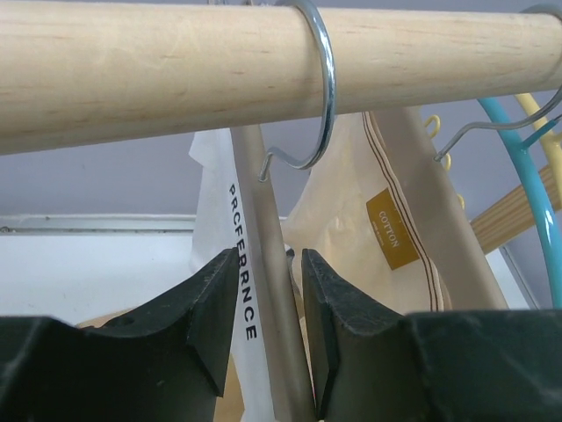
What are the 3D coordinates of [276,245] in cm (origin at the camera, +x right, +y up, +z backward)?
(-0.3, -1.2, -14.4)

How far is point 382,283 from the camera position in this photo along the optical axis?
0.258m

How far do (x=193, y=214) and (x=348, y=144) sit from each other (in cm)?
49.0

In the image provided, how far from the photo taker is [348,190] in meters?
0.299

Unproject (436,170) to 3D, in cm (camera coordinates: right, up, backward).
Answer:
(8.3, 2.4, -18.5)

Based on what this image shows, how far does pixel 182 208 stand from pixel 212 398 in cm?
62.7

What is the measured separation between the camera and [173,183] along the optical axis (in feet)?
2.071

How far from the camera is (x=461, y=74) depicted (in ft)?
0.339

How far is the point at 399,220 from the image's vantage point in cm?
24.5

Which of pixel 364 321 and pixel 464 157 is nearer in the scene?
pixel 364 321

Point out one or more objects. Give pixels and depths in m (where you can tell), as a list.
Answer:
- gold COTTON tag (392, 227): 0.251 m
- rail (132, 70): 0.066 m
- white underwear (215, 202)
- metal hook (329, 88): 0.083 m

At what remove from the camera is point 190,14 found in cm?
7.2

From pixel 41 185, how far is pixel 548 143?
69.1cm

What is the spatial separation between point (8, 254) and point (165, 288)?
270 millimetres

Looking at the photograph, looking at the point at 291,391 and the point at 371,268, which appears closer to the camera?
the point at 291,391

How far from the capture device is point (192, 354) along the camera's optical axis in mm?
81

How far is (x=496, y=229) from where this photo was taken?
1.444ft
